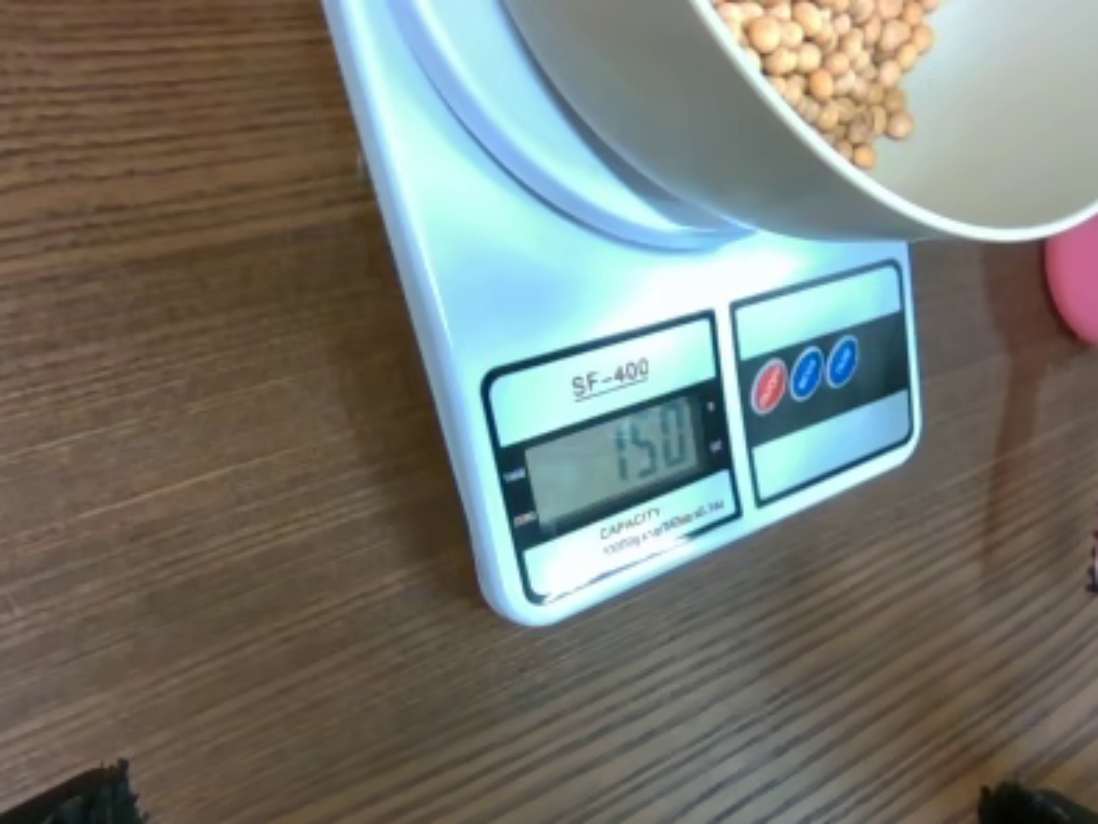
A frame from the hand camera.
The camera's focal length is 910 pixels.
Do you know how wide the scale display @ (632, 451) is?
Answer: 0.019 m
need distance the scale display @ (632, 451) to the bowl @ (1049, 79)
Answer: 0.125 m
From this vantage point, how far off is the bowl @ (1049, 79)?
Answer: 0.202 m
